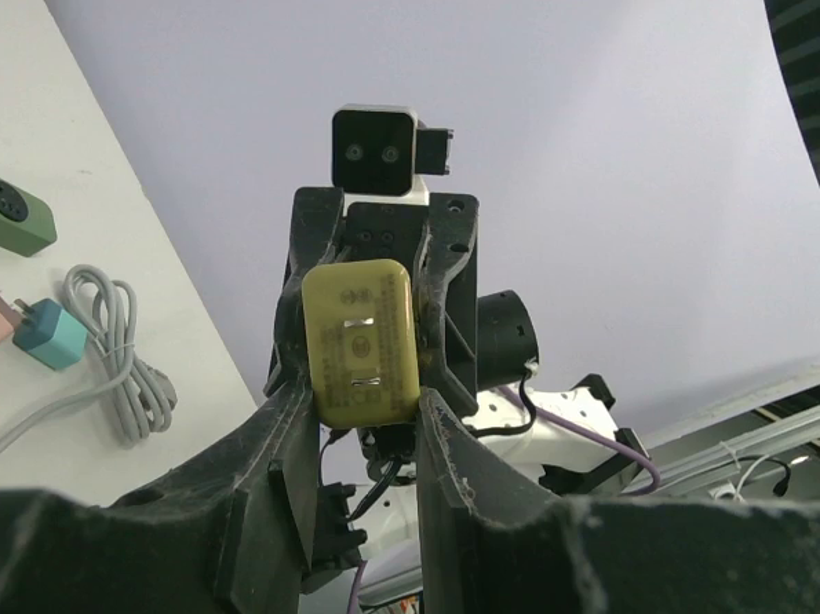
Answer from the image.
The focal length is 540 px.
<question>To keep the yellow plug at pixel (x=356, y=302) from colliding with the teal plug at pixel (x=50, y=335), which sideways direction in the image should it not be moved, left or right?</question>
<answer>left</answer>
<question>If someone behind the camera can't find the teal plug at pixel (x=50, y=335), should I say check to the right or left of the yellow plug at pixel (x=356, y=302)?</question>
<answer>left</answer>
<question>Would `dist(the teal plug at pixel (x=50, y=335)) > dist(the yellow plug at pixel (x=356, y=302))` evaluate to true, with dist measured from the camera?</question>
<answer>yes</answer>
